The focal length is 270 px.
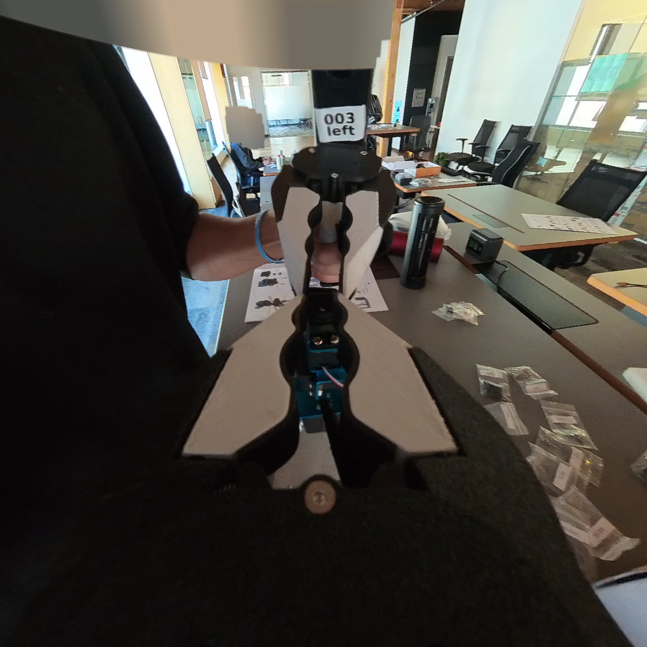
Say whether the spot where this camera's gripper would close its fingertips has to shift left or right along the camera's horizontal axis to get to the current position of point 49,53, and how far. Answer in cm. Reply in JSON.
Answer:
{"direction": "left", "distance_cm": 17.6}

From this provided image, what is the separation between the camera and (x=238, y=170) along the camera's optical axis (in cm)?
369.1

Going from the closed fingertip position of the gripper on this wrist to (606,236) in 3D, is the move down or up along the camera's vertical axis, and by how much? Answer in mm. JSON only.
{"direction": "up", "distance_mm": 479}

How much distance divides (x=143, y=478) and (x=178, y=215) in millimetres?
335

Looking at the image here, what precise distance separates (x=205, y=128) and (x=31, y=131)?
5842 millimetres

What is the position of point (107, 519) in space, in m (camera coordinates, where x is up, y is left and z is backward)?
(-0.038, 0.041, -0.052)

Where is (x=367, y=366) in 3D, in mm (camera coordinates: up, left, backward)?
(-14, -14, -87)

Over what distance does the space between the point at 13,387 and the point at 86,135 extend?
175 millimetres

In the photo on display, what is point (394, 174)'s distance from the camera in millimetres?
3062

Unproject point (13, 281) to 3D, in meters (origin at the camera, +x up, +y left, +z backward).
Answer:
(0.025, 0.184, -0.161)

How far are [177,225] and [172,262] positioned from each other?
0.177 feet

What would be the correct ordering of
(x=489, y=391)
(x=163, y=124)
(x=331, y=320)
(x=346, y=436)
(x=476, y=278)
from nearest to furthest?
(x=346, y=436) → (x=331, y=320) → (x=489, y=391) → (x=476, y=278) → (x=163, y=124)

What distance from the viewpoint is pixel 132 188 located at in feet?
0.774

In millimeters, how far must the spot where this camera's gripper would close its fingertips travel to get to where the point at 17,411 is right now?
206

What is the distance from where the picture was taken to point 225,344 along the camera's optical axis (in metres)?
0.482

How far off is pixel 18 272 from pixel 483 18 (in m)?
7.730

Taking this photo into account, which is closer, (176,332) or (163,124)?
(176,332)

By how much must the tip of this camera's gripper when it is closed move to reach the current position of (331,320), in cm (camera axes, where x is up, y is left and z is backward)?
(-1.4, -0.5, -0.4)

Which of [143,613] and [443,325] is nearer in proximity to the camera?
[143,613]

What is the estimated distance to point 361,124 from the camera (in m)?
0.215

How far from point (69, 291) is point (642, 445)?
0.600 m

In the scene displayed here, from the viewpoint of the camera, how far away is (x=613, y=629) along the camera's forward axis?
0.132 feet

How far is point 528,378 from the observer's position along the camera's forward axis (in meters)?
0.403

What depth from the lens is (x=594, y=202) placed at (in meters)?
1.934

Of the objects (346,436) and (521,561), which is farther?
(346,436)

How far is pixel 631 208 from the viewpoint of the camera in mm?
3242

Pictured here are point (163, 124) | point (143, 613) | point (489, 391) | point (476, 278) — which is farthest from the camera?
point (163, 124)
